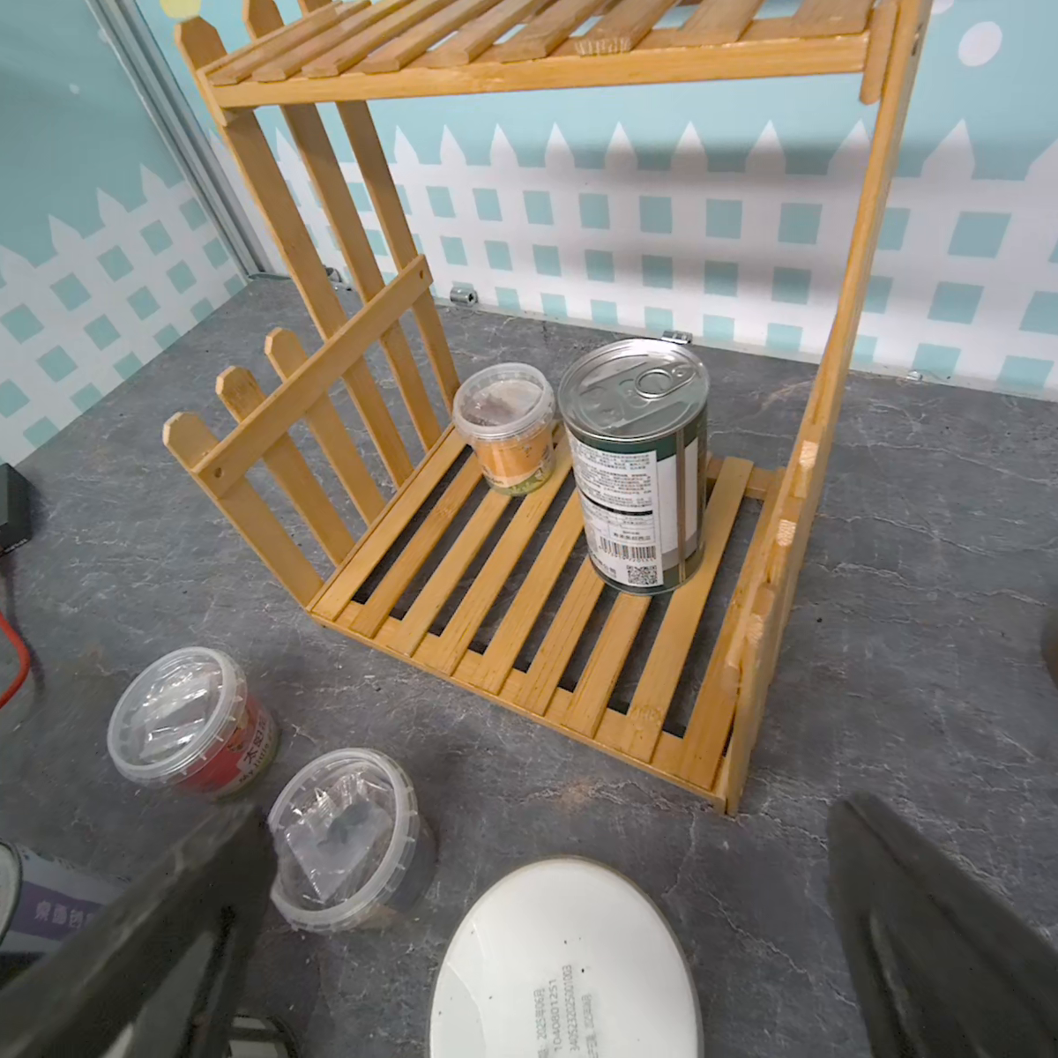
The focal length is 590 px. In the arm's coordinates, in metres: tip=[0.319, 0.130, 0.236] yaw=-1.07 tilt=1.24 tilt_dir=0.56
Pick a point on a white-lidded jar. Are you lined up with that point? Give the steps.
White-lidded jar: pixel (562, 972)
Spot straight below the gripper: (615, 988)
Offset right in the image ≈ -0.017 m
Offset up in the image ≈ 0.004 m
Image right, in the arm's axes = (cos(yaw), sin(yaw)) = (cos(-1.07), sin(-1.07)) = (0.480, -0.877)
Image up, in the arm's axes = (-sin(yaw), cos(yaw)) = (0.877, 0.480)
Move = offset right × image right + offset up × image up = -0.017 × (0.480, -0.877) + 0.004 × (0.877, 0.480) = (-0.005, 0.017) m
New position = tip + move = (0.319, 0.130) + (-0.005, 0.017) = (0.314, 0.147) m
Length of the move = √((-0.005)² + 0.017²) = 0.018 m
Lined up (within 0.02 m)? 0.018 < 0.02, so yes
